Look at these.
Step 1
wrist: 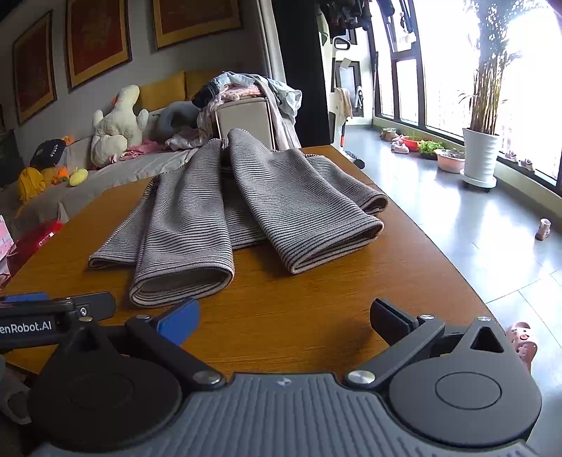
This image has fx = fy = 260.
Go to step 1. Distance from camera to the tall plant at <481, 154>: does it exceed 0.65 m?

yes

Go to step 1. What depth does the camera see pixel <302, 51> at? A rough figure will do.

about 1.3 m

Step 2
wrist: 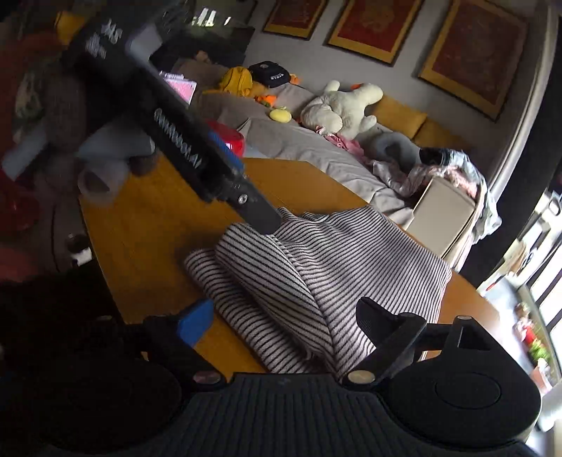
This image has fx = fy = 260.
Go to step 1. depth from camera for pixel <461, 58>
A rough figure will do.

about 1.6 m

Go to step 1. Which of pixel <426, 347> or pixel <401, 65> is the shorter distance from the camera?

pixel <426, 347>

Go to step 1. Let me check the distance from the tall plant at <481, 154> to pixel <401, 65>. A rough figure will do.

about 2.1 m

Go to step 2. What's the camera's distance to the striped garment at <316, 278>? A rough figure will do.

about 0.2 m

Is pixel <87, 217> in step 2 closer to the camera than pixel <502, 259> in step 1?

yes

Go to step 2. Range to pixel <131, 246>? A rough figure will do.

about 0.2 m

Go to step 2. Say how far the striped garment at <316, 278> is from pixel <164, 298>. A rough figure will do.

about 0.1 m

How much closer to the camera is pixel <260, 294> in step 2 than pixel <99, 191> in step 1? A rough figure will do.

1.0 m

